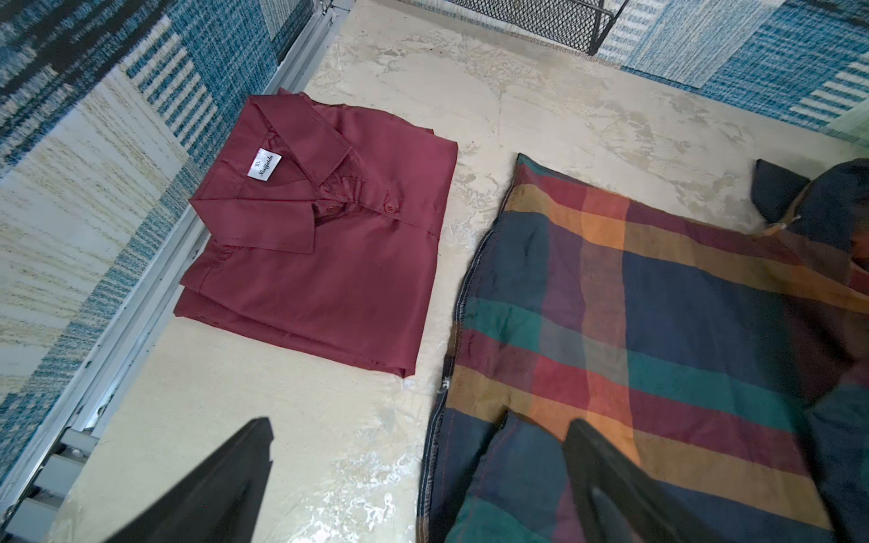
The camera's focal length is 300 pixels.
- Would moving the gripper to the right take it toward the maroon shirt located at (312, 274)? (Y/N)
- N
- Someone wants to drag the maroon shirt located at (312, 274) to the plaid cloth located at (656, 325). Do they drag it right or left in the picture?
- right
